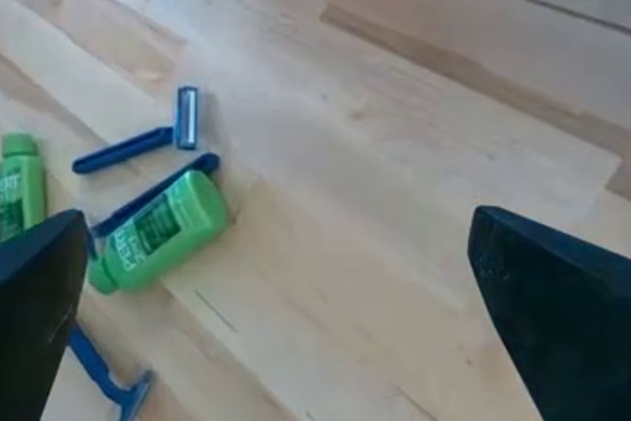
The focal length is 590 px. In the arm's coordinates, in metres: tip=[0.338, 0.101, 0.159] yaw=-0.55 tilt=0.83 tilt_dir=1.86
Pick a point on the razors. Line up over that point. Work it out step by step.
Razors: pixel (137, 146)
Where the gripper would land: (524, 241)
Offset right in the picture ≈ -0.215 m
Offset up in the picture ≈ 0.057 m
Picture right, in the arm's axes = (cos(yaw), sin(yaw)) = (cos(-0.55), sin(-0.55)) = (0.853, -0.523)
Picture up, in the arm's axes = (-sin(yaw), cos(yaw)) = (0.523, 0.853)
Move = offset right × picture right + offset up × picture up = -0.215 × (0.853, -0.523) + 0.057 × (0.523, 0.853) = (-0.154, 0.161) m
New position = tip + move = (0.338, 0.101) + (-0.154, 0.161) = (0.184, 0.262) m
Distance to move = √((-0.154)² + 0.161²) = 0.223 m
Lined up before the move (within 0.02 m)? 0.223 ≥ 0.02, so no
